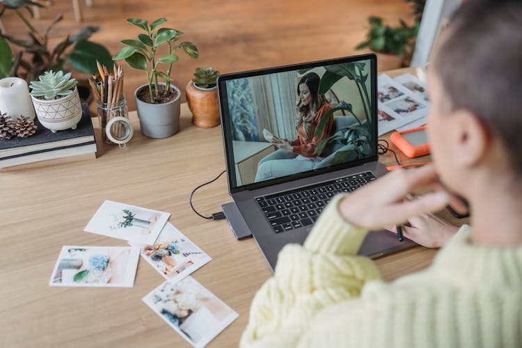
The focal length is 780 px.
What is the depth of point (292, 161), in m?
1.506
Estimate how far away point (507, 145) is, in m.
0.955
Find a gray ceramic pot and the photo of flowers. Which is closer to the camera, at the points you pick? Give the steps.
Gray ceramic pot: at (159, 115), depth ≈ 165.7 cm
Photo of flowers: at (95, 266), depth ≈ 136.0 cm
Compare the depths: 136.0 < 165.7
Closer: photo of flowers
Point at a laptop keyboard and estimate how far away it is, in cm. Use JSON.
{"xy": [305, 201], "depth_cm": 147.4}
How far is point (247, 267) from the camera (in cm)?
136.8
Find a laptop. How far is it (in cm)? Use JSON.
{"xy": [301, 146], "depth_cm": 150.1}
